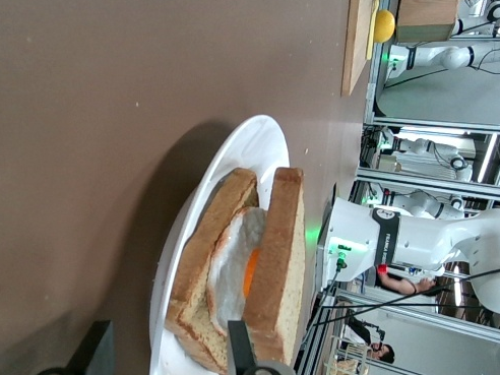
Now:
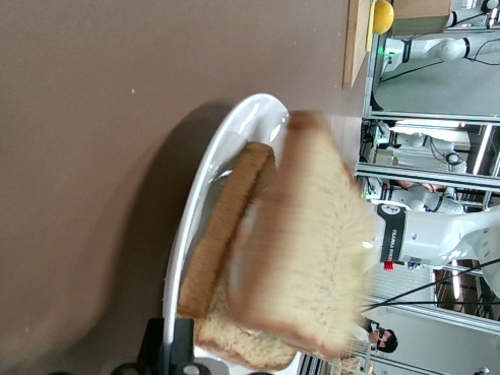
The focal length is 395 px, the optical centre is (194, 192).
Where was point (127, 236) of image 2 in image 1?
[129, 230]
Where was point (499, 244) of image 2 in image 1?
[488, 254]
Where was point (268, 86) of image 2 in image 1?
[265, 98]
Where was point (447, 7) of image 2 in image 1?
[453, 15]
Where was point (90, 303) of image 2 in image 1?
[96, 285]
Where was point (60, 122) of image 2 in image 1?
[76, 134]
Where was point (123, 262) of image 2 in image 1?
[125, 252]
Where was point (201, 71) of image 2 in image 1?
[198, 87]
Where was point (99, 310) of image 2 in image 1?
[103, 292]
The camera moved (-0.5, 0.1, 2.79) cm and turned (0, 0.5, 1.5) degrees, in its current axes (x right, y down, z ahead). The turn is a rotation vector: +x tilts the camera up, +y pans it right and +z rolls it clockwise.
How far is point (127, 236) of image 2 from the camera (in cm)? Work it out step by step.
In image 1: (129, 230)
Lens distortion: small
Corrected for the turn = (129, 230) rotated by (0, -0.5, -1.5) degrees = (126, 232)
Disparity in y = 232 - 236 = -4 px, too small to triangulate
Estimated depth: about 16.8 cm
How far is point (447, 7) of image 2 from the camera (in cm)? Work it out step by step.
In image 1: (453, 15)
Lens distortion: small
Corrected for the turn = (453, 15) rotated by (0, -0.5, -1.5) degrees = (443, 9)
Disparity in x = 443 - 447 = -4 px, too small to triangulate
Estimated depth: about 245.1 cm
